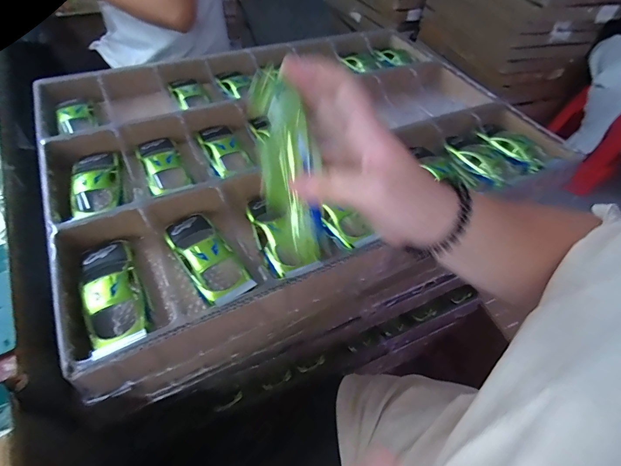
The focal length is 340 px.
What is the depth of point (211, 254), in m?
0.324
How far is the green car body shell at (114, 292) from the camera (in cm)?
31.2
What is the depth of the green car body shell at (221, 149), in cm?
44.5
